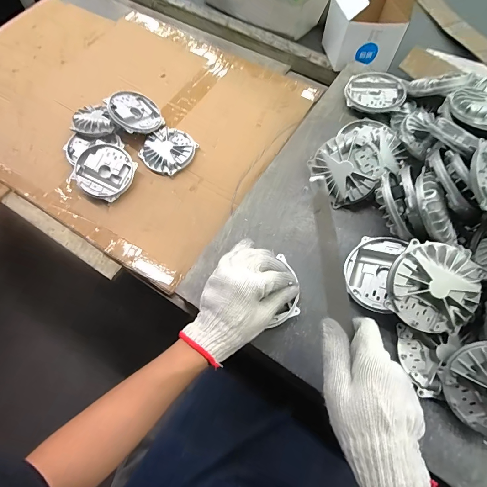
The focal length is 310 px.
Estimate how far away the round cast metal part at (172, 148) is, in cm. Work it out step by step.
Opposite edges: (145, 139), (190, 163)
Real size ≈ 10.7 cm
Size in pixels = √((190 − 145)² + (163 − 139)²) = 51 px
Depth = focal length × real size / size in pixels = 310 × 10.7 / 51 = 65.0 cm
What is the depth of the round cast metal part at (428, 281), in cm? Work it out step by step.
Opposite edges: (386, 286), (482, 286)
Real size ≈ 11.8 cm
Size in pixels = 482 − 386 = 96 px
Depth = focal length × real size / size in pixels = 310 × 11.8 / 96 = 38.1 cm
